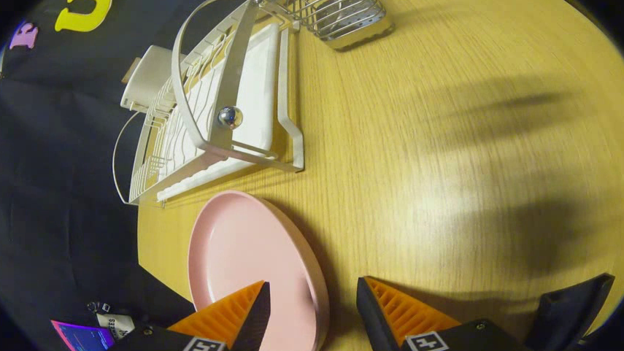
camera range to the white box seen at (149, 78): 466mm
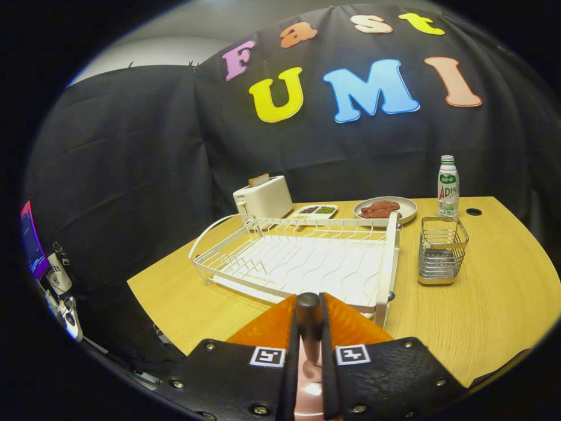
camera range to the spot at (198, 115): 1082mm
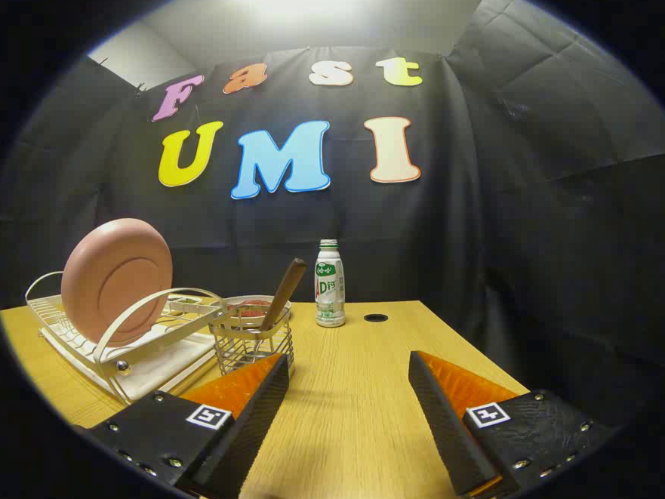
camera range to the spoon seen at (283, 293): 239mm
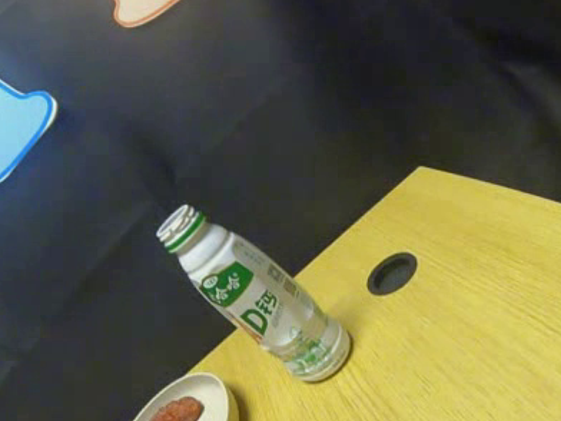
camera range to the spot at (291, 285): 359mm
